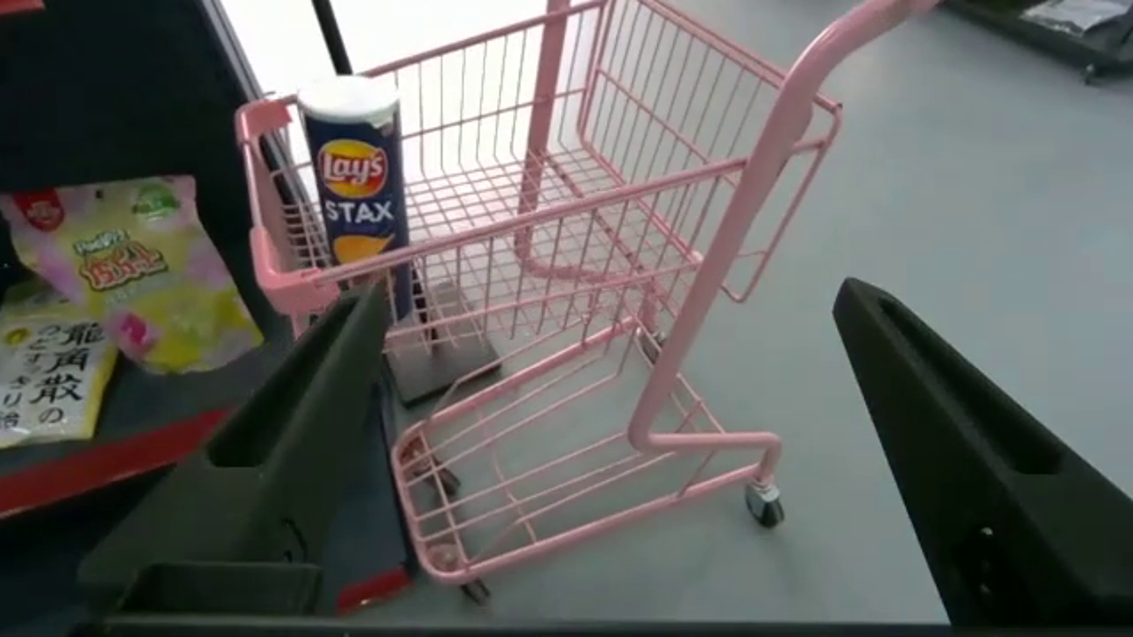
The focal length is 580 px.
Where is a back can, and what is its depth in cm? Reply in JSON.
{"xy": [347, 105], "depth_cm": 39.8}
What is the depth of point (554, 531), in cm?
102.1
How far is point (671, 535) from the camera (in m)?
1.040
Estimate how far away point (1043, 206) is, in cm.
170.5
